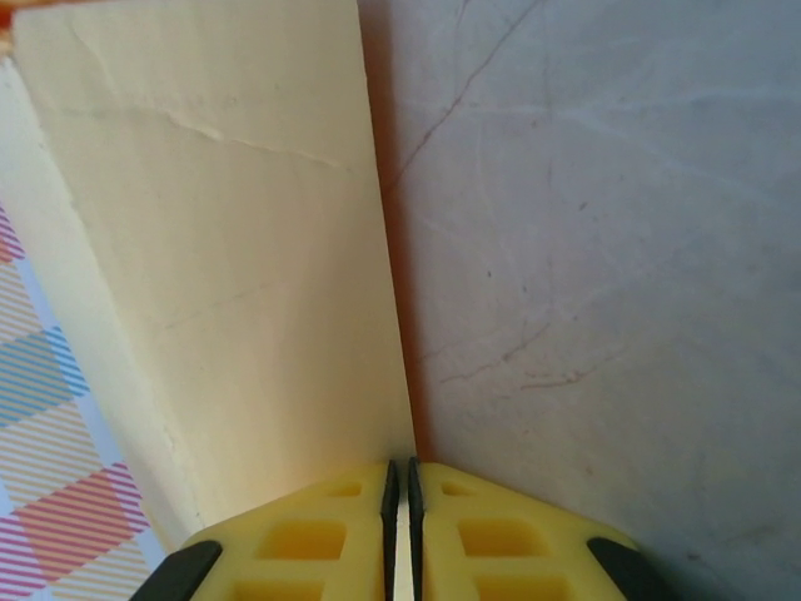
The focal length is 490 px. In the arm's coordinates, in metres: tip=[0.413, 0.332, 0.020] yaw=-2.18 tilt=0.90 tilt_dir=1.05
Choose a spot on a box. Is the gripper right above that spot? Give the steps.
Box: pixel (227, 251)
Spot straight below the gripper: (431, 468)
Gap right in the picture ≈ -0.015 m
Gap up in the picture ≈ 0.049 m
Picture right, in the arm's axes = (cos(yaw), sin(yaw)) = (cos(-2.18), sin(-2.18)) = (-0.572, -0.820)
Picture up, in the arm's axes = (-sin(yaw), cos(yaw)) = (0.820, -0.572)
Move = gap right × picture right + gap up × picture up = -0.015 × (-0.572, -0.820) + 0.049 × (0.820, -0.572) = (0.049, -0.016) m
Target = tip + move = (0.413, 0.332) + (0.049, -0.016) = (0.462, 0.316) m
Length of the move = √(0.049² + (-0.016)²) = 0.052 m
Lined up (within 0.02 m)? 0.052 ≥ 0.02, so no
